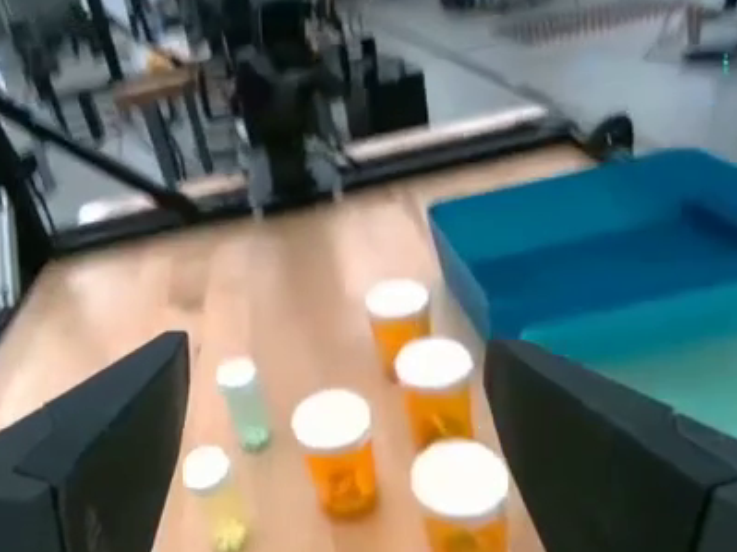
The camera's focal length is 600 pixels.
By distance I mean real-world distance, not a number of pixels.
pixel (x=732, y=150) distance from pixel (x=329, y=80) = 219.4 cm.
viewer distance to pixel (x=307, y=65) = 57.1 cm.
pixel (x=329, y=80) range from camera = 57.3 cm.
